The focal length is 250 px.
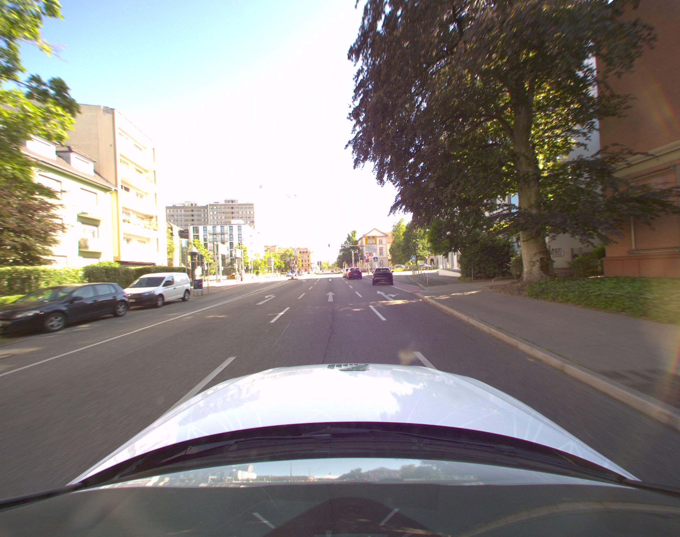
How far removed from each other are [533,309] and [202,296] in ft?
67.6

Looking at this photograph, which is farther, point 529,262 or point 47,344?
point 529,262

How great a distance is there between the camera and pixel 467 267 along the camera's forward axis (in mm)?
19392

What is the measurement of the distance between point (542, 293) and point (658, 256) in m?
4.55

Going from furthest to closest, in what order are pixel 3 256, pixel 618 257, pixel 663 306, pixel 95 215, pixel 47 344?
pixel 95 215 > pixel 3 256 > pixel 618 257 > pixel 47 344 > pixel 663 306

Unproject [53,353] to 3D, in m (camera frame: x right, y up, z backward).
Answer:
(-6.34, -1.85, -5.54)

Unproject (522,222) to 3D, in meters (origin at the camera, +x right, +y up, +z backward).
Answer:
(7.15, 1.77, -10.26)

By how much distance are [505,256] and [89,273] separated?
86.1ft

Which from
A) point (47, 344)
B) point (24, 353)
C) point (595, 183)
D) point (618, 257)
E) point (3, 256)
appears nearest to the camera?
point (24, 353)

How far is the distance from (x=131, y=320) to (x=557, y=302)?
49.7 feet

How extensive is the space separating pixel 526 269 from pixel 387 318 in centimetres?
736

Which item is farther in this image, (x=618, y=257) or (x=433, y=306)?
(x=618, y=257)

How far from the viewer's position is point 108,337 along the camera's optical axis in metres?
6.86

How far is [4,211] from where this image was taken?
39.7 ft

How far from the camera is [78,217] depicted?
21758 mm

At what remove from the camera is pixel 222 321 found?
793 centimetres

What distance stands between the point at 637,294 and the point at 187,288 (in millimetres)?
19688

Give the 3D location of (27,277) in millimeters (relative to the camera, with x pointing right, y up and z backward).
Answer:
(-15162, -495, -12175)

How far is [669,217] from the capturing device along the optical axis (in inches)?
353

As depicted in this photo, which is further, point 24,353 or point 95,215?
point 95,215

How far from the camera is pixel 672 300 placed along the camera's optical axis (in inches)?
217

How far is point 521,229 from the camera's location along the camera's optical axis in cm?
987

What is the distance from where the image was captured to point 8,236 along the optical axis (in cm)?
1209
